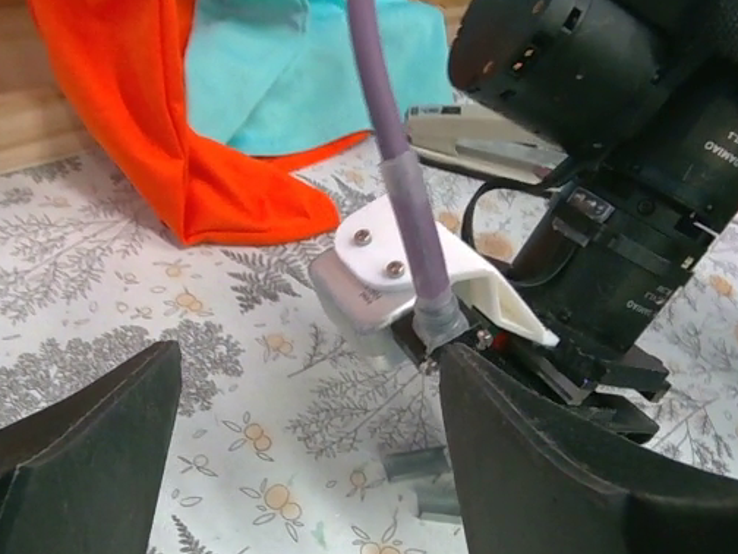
### Checking: how far is point <341, 120> from my camera right now? I need it in m.
Approx. 0.509 m.

### Say how far point <407, 251> is from point <53, 456>. I need it in m.
Approx. 0.107 m.

### Distance from camera to point <407, 251>: does it exceed 0.2 m? Yes or no?
No.

### Which is at a greater distance from the camera, point <314, 59> or point <123, 142>?
Point <314, 59>.

### How far is point <500, 444> from me, looking through this camera? I need it in m.
Approx. 0.104 m.

### Find the distance between point <53, 456> and the camera. I need it in m.
Approx. 0.077 m.

